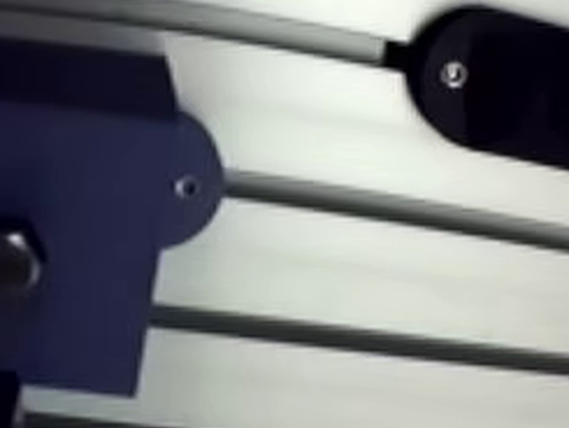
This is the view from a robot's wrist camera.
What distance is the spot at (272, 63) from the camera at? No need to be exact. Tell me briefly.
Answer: Somewhere near 27 centimeters.
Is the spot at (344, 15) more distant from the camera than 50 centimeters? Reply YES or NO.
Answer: NO
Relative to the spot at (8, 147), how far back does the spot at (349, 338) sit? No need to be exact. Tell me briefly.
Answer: Estimated 12 centimeters.
